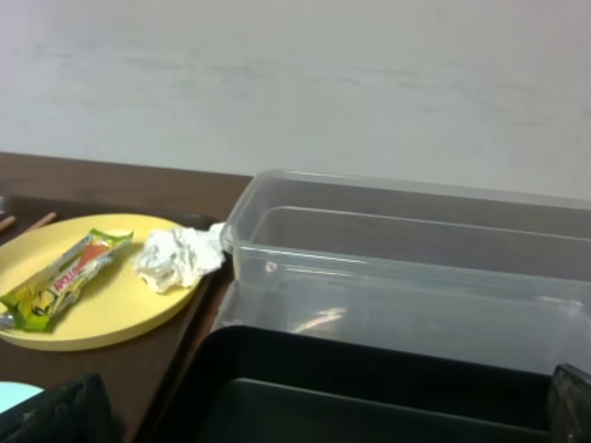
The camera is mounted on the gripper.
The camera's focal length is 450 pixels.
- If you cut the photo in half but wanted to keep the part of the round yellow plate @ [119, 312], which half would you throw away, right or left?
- Right.
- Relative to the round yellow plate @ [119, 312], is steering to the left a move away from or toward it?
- Toward.
